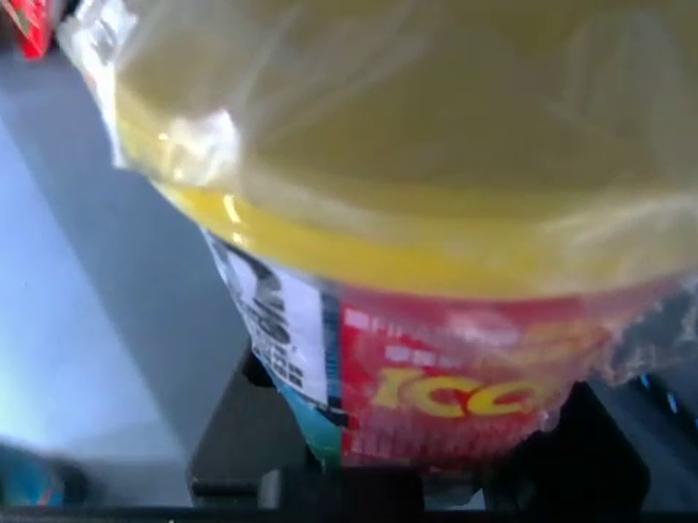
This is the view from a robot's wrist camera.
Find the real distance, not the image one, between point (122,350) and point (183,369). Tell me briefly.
~3.8 cm

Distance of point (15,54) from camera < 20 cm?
No

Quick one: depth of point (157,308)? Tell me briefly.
Around 28.6 cm.

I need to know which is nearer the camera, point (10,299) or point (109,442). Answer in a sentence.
Point (109,442) sits closer.

